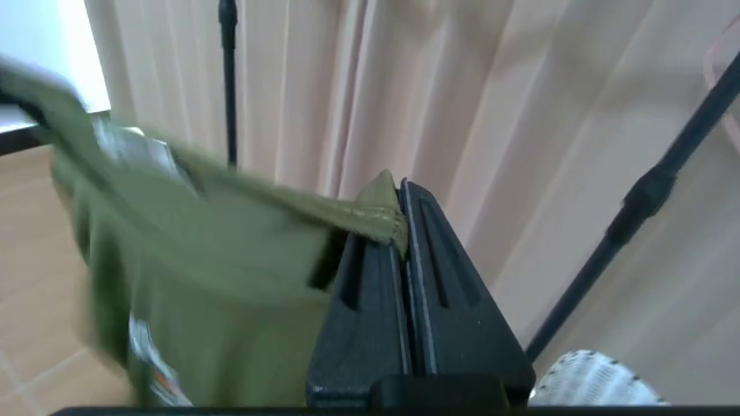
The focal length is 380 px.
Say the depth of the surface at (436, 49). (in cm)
72.1 centimeters
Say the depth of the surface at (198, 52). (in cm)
106.6 centimeters
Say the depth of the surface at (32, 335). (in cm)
91.5 centimeters
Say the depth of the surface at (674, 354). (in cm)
78.2 centimeters
